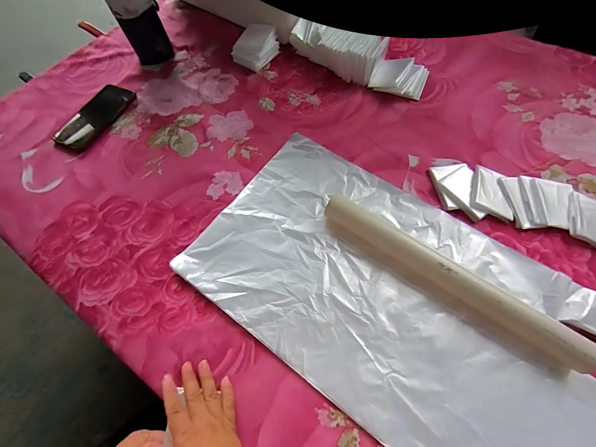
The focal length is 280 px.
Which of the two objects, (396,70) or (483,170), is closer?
(483,170)

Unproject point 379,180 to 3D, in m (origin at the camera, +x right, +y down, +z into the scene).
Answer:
(0.133, -0.069, 0.447)

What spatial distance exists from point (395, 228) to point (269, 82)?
15.68 inches

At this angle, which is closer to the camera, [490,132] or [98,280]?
[98,280]

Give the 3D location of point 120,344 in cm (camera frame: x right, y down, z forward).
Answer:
(-24.1, 16.5, 37.4)

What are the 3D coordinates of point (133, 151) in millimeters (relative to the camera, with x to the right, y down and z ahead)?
(-297, -130, 497)

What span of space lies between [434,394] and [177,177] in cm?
48.4

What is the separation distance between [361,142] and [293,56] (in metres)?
0.263

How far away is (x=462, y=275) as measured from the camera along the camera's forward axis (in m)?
0.344

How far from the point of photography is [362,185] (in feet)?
1.465

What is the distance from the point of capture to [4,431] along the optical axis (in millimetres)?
816

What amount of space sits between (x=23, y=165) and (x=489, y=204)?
0.786 meters

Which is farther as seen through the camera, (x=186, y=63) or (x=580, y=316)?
(x=186, y=63)

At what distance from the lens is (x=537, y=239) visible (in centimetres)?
40.4

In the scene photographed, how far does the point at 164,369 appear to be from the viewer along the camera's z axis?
1.160 ft

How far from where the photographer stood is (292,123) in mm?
517

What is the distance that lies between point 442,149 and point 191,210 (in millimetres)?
441

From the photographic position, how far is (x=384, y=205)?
433 mm

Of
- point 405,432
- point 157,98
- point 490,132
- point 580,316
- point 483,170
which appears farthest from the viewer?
point 157,98

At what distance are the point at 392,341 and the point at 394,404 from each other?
2.71 inches

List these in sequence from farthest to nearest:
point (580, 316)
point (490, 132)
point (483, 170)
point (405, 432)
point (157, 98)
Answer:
point (157, 98), point (490, 132), point (483, 170), point (580, 316), point (405, 432)

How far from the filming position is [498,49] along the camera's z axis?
579 millimetres

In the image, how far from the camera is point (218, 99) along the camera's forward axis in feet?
1.794
